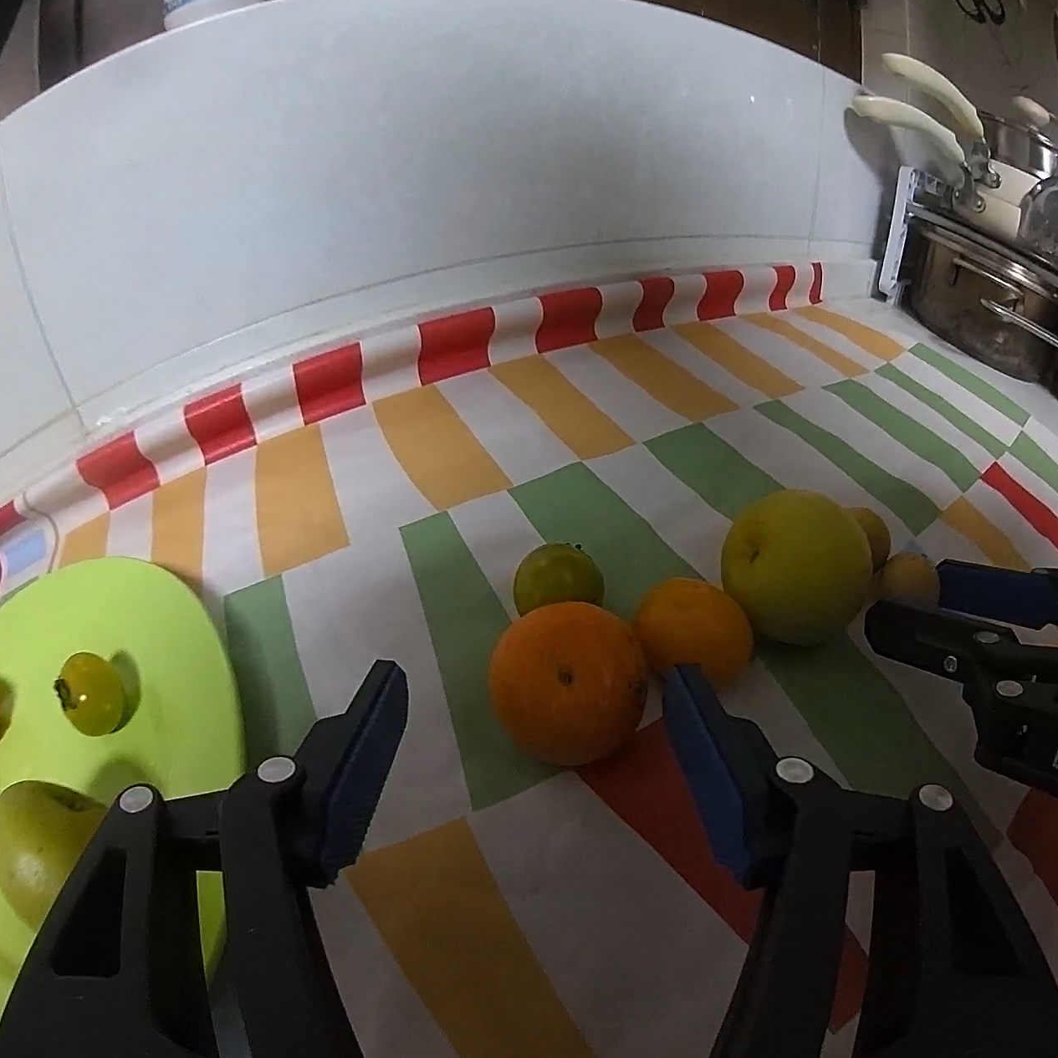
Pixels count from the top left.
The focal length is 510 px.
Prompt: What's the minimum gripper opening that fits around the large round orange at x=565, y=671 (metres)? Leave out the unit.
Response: 0.038

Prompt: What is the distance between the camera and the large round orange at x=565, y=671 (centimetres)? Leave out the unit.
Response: 11.6

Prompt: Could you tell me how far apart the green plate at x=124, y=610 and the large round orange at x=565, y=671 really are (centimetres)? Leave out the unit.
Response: 17.4

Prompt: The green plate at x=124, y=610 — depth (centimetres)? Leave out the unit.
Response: 15.5

